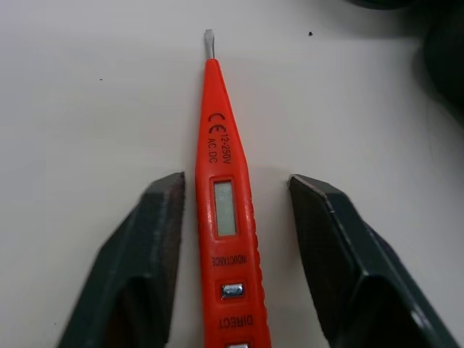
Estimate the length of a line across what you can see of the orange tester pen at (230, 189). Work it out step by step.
Real size ≈ 1.8 cm
Opposite edges: (195, 191), (250, 188)
Size in the image = √((250 - 195)² + (191 - 188)²) = 55 px
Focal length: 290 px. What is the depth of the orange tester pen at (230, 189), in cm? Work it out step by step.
Distance = focal length × real size / size in the image = 290 × 1.8 / 55 = 9.5 cm
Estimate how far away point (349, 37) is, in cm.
11.5
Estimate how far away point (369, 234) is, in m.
0.065
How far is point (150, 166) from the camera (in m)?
0.100
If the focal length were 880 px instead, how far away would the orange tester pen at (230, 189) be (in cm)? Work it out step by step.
Distance = focal length × real size / size in the image = 880 × 1.8 / 55 = 28.8 cm
